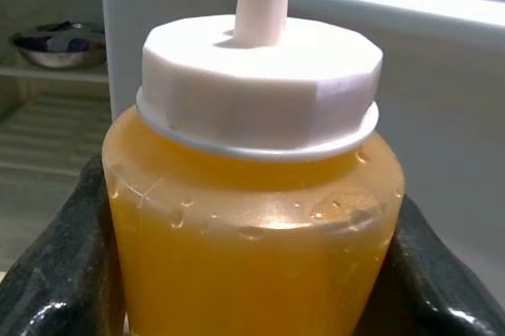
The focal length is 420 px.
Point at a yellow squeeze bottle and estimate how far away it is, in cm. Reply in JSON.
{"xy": [256, 183], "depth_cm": 5.8}
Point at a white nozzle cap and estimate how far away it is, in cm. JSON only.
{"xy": [258, 85], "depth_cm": 5.3}
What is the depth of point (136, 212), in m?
0.060
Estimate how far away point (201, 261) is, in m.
0.057
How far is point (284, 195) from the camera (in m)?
0.057
